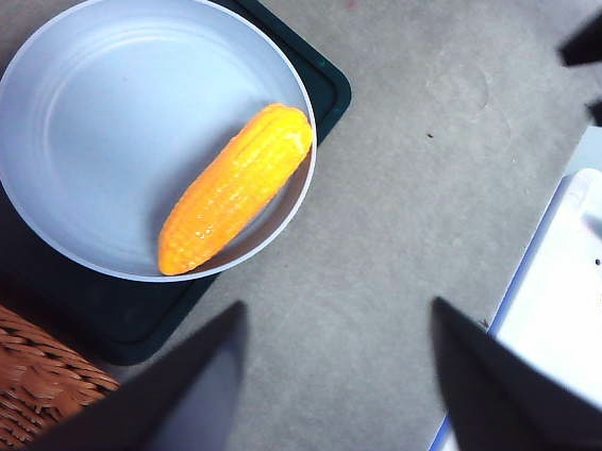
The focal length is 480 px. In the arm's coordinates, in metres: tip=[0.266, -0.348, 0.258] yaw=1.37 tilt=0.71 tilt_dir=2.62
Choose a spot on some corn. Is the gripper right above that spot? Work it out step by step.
Corn: pixel (237, 188)
Going straight down, the gripper lands at: (254, 339)
Gap right in the picture ≈ -0.021 m
Gap up in the picture ≈ 0.089 m
Picture right, in the arm's axes = (cos(yaw), sin(yaw)) = (cos(1.37), sin(1.37)) = (0.199, 0.980)
Picture up, in the arm's axes = (-sin(yaw), cos(yaw)) = (-0.980, 0.199)
Move = gap right × picture right + gap up × picture up = -0.021 × (0.199, 0.980) + 0.089 × (-0.980, 0.199) = (-0.091, -0.003) m
Target = tip + move = (0.266, -0.348) + (-0.091, -0.003) = (0.175, -0.351) m
Distance to move = √((-0.091)² + (-0.003)²) = 0.091 m
Lined up (within 0.02 m)? 0.091 ≥ 0.02, so no
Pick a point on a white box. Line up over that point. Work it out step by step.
White box: pixel (587, 281)
Going straight down, the gripper lands at: (254, 339)
Gap right in the picture ≈ 0.294 m
Gap up in the picture ≈ 0.051 m
Picture right, in the arm's axes = (cos(yaw), sin(yaw)) = (cos(1.37), sin(1.37)) = (0.199, 0.980)
Picture up, in the arm's axes = (-sin(yaw), cos(yaw)) = (-0.980, 0.199)
Move = gap right × picture right + gap up × picture up = 0.294 × (0.199, 0.980) + 0.051 × (-0.980, 0.199) = (0.009, 0.298) m
Target = tip + move = (0.266, -0.348) + (0.009, 0.298) = (0.275, -0.050) m
Distance to move = √(0.009² + 0.298²) = 0.298 m
Lined up to begin with (within 0.02 m)? 0.298 ≥ 0.02, so no
